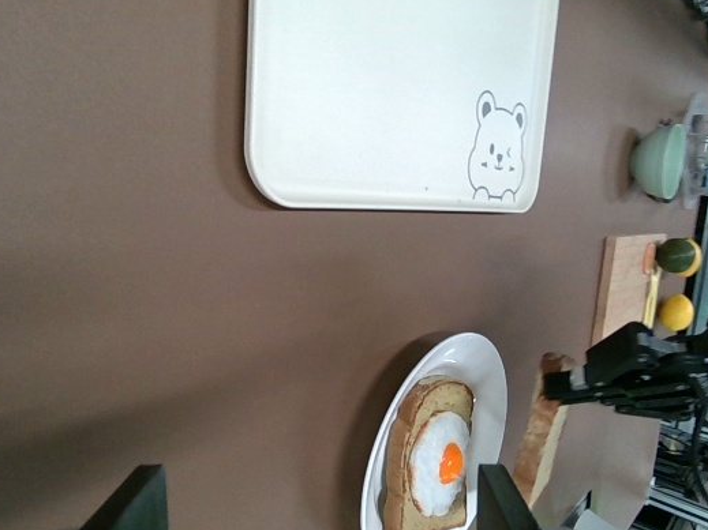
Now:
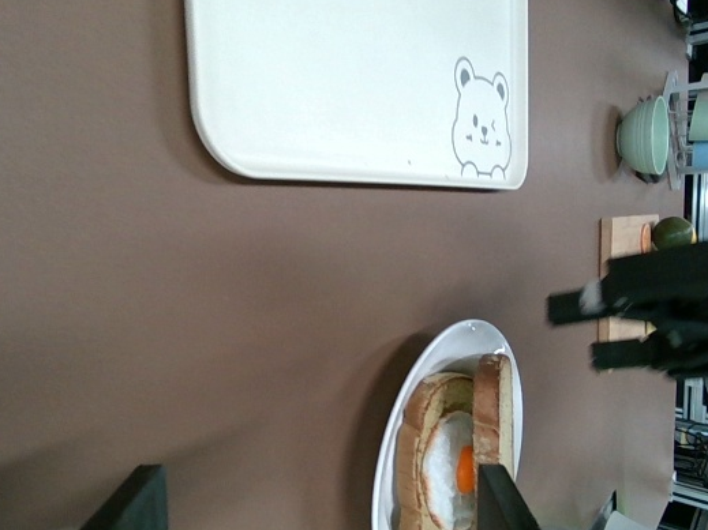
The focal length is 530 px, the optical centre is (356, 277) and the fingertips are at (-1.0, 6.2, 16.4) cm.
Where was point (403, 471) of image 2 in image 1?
[392, 460]
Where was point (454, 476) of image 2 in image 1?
[438, 468]
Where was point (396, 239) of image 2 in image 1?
[407, 257]
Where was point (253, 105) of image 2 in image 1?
[293, 141]
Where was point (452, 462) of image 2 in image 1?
[436, 456]
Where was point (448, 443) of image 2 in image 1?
[435, 439]
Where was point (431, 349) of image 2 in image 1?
[428, 357]
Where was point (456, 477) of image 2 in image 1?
[439, 469]
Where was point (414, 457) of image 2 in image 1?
[403, 448]
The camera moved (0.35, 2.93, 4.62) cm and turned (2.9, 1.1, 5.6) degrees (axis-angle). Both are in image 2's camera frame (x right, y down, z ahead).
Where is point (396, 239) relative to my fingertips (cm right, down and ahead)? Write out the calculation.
Match in image 1: (407, 257)
Lens distortion: small
With the camera's turn undone = (407, 257) rotated by (-2.9, -1.1, -5.6) degrees = (396, 279)
Disparity in y = 279 - 239 = 40 px
Pixels from centre = 279 - 277 = 2 px
Depth = (focal length * move down - pixels from centre * move ahead) / disparity = (530 * 2.93 - 2 * 4.62) / 40 = (1552.9 - 9.24) / 40 = 1543.66 / 40 = 38.6 cm
Right of the camera = (x - centre x) * depth / focal length = (396 - 356) * 38.6 / 530 = 2.9 cm
Down from the camera = (y - centre y) * depth / focal length = (239 - 277) * 38.6 / 530 = -2.8 cm
From the fingertips = (right, down, depth) - fingertips = (2.9, -2.8, 38.6) - (-1.0, 6.2, 16.4) = (3.9, -9.0, 22.2) cm
Would closing now pinch that exact spot? no
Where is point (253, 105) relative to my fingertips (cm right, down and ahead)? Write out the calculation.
Match in image 1: (293, 141)
Lens distortion: small
With the camera's turn undone = (293, 141) rotated by (-2.9, -1.1, -5.6) degrees = (272, 176)
Disparity in y = 176 - 105 = 71 px
Pixels from centre = 176 - 277 = -101 px
Depth = (focal length * move down - pixels from centre * move ahead) / disparity = (530 * 2.93 - (-101) * 4.62) / 71 = (1552.9 - (-466.62)) / 71 = 2019.52 / 71 = 28.4 cm
Right of the camera = (x - centre x) * depth / focal length = (253 - 356) * 28.4 / 530 = -5.5 cm
Down from the camera = (y - centre y) * depth / focal length = (105 - 277) * 28.4 / 530 = -9.2 cm
From the fingertips = (right, down, depth) - fingertips = (-5.5, -9.2, 28.4) - (-1.0, 6.2, 16.4) = (-4.5, -15.4, 12.0) cm
Would closing now pinch that exact spot? no
